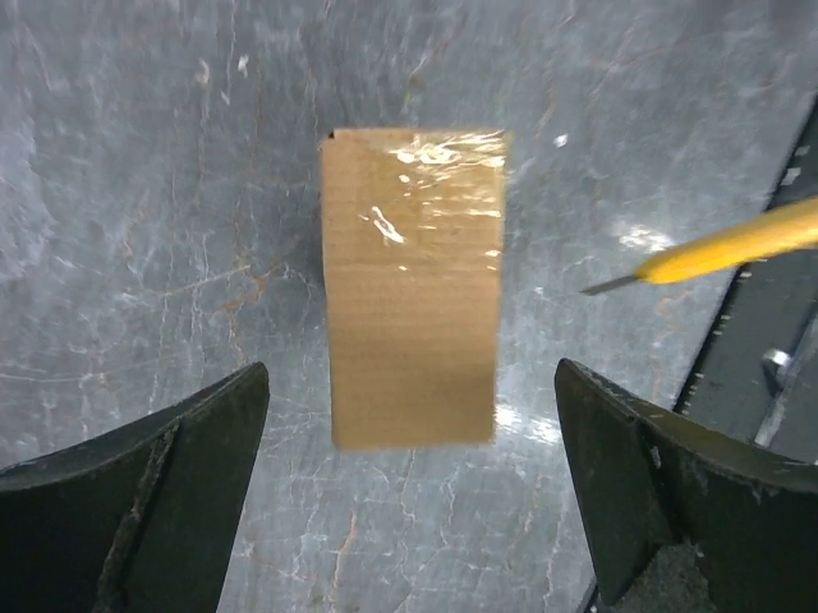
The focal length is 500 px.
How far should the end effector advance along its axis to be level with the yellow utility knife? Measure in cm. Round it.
approx. 2 centimeters

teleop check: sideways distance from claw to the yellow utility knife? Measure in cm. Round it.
10 centimeters to the right

